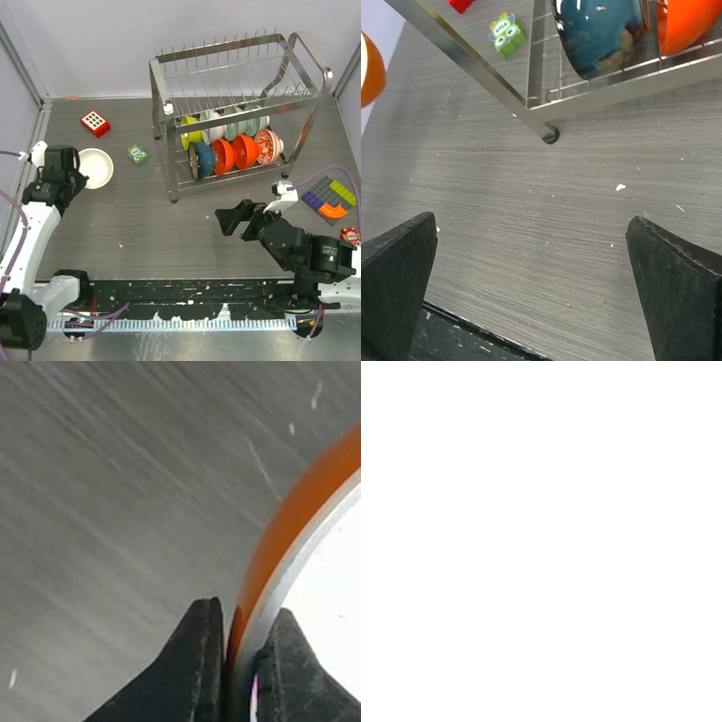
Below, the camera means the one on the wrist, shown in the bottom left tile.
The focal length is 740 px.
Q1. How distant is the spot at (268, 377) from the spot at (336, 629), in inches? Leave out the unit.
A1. 6.3

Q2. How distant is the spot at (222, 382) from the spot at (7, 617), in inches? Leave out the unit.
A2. 4.9

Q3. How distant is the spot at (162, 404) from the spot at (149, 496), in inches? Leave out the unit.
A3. 1.4

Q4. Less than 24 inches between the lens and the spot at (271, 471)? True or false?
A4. True.

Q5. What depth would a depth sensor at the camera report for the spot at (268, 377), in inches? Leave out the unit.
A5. 11.7

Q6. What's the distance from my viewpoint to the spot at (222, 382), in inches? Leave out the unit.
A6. 11.6

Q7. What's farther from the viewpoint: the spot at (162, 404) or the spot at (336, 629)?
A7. spot at (162, 404)

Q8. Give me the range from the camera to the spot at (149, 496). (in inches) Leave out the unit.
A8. 11.5

